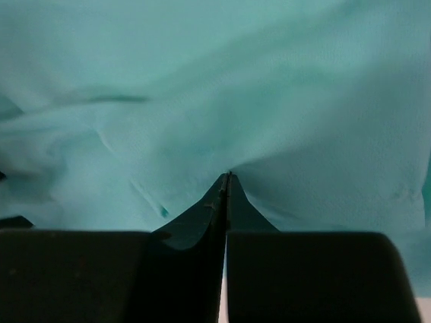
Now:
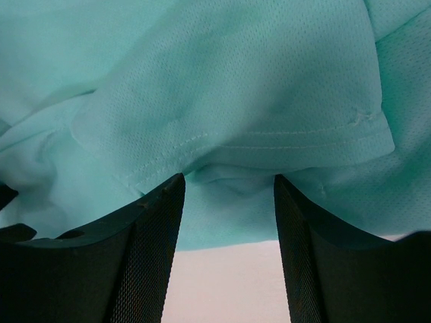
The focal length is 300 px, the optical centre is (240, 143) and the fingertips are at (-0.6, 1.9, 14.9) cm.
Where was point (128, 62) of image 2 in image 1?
[184, 85]
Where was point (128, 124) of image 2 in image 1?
[170, 143]
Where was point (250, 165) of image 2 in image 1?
[286, 209]
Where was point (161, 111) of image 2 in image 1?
[207, 139]
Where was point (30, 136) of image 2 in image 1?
[46, 128]
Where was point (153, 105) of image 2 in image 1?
[202, 132]
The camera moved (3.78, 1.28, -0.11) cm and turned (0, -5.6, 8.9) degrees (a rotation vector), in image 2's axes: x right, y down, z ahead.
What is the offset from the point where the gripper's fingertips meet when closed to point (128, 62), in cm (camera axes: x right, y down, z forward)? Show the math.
Match in image 1: (184, 85)
Lens distortion: small
With the camera's turn undone = (184, 85) rotated by (0, 5.6, -8.9) degrees = (206, 93)
Disparity in x = 206 - 128 = 78 px
Pixels from centre = 206 - 240 = -34 px
Depth = (focal length · move right - pixels from centre · move ahead) / disparity = (300 · 3.78 - (-34) · (-0.11)) / 78 = (1134 - 3.74) / 78 = 1130.26 / 78 = 14.5 cm
Right of the camera = (x - centre x) · depth / focal length = (128 - 240) · 14.5 / 300 = -5.4 cm
Down from the camera = (y - centre y) · depth / focal length = (62 - 143) · 14.5 / 300 = -3.9 cm
Offset = (right, down, depth) - fingertips = (-5.4, -3.9, 14.5) - (-0.6, 1.9, 14.9) = (-4.8, -5.8, -0.4) cm
Between the fingers? no
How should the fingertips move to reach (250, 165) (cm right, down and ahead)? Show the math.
Match in image 1: (286, 209)
Lens distortion: small
With the camera's turn undone = (286, 209) rotated by (0, 5.6, -8.9) degrees = (326, 200)
Disparity in x = 326 - 250 = 76 px
Pixels from centre = 326 - 240 = 86 px
Depth = (focal length · move right - pixels from centre · move ahead) / disparity = (300 · 3.78 - 86 · (-0.11)) / 76 = (1134 - (-9.46)) / 76 = 1143.46 / 76 = 15.0 cm
Right of the camera = (x - centre x) · depth / focal length = (250 - 240) · 15.0 / 300 = 0.5 cm
Down from the camera = (y - centre y) · depth / focal length = (165 - 143) · 15.0 / 300 = 1.1 cm
Offset = (right, down, depth) - fingertips = (0.5, 1.1, 15.0) - (-0.6, 1.9, 14.9) = (1.1, -0.8, 0.1) cm
Between the fingers? maybe
